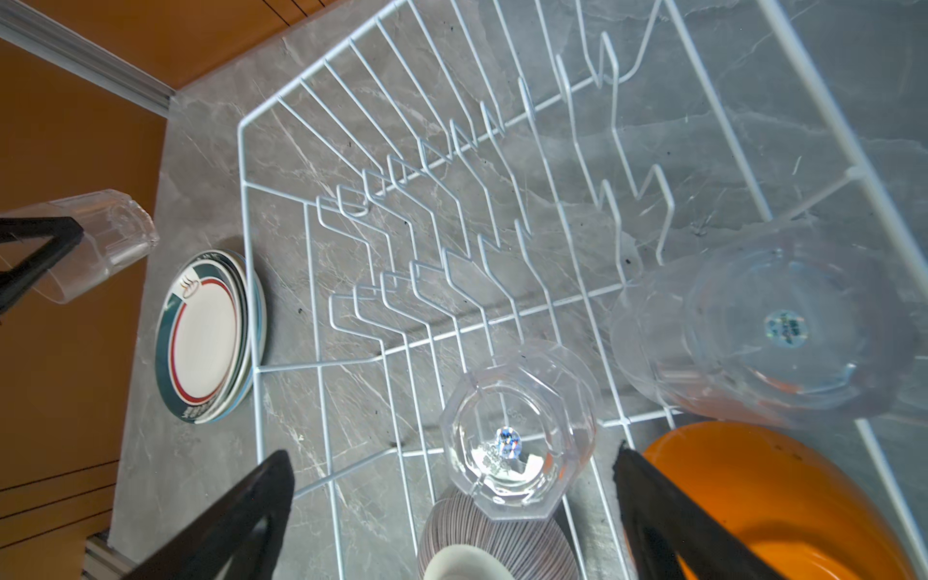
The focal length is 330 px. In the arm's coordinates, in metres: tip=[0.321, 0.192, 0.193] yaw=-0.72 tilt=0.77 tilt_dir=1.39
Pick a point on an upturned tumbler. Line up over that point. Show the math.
Upturned tumbler: at (517, 431)
Going straight down, the gripper lands at: (511, 420)
Offset right in the image ~ 0.003 m
Offset up in the image ~ -0.004 m
Image right, in the arm's axes = (cos(yaw), sin(yaw)) = (cos(-0.72), sin(-0.72)) = (0.752, -0.659)
Image up, in the arm's axes = (-sin(yaw), cos(yaw)) = (0.659, 0.752)
Move = offset right * image right + offset up * image up = 0.003 * (0.752, -0.659) + (-0.004) * (0.659, 0.752) = (0.000, -0.005) m
Goal = tip + move = (0.321, 0.192) + (0.000, -0.005) = (0.321, 0.187) m
Distance to move = sqrt(0.000**2 + (-0.005)**2) = 0.005 m
Lined up to begin with (within 0.02 m)? 0.005 < 0.02, so yes
